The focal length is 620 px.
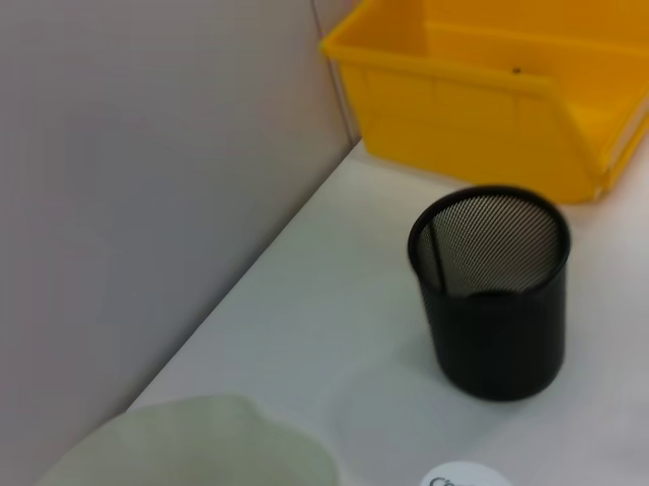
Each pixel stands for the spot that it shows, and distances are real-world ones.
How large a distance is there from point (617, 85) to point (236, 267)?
0.334 m

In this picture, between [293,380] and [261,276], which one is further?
[261,276]

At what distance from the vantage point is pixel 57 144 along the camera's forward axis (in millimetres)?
350

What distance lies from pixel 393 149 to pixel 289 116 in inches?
3.81

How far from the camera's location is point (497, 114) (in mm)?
422

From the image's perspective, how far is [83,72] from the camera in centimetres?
35.0

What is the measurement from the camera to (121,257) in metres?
0.408

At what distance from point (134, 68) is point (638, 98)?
0.336m

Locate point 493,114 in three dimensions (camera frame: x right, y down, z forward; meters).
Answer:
(0.120, -0.090, 0.424)

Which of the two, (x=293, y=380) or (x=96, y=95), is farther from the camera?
(x=293, y=380)

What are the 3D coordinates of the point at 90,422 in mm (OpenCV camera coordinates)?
(-156, 122, 429)

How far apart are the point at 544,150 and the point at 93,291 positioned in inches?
12.29

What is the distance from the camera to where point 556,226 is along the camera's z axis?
332 millimetres

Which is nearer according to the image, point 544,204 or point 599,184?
point 544,204

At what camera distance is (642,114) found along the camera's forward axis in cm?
44.6

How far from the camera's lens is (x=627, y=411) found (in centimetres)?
35.5

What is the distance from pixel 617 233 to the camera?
43.6 cm

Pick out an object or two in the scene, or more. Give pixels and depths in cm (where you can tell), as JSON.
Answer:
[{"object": "pen holder", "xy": [493, 294]}, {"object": "bin", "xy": [477, 111], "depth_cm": 43.2}]
